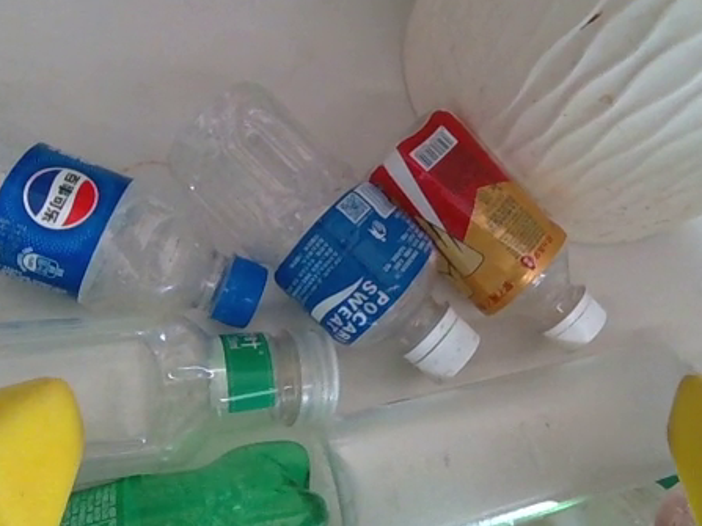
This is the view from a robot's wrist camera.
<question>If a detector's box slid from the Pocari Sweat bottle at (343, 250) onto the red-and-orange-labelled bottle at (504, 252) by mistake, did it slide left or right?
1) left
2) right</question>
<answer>2</answer>
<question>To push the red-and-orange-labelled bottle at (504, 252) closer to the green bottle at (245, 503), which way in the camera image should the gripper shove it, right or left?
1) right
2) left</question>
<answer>2</answer>
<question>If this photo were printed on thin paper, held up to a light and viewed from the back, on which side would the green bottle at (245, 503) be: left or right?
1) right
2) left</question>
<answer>1</answer>
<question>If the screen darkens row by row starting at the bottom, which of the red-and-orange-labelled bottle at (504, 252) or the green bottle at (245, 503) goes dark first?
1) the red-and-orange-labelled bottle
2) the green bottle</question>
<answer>2</answer>
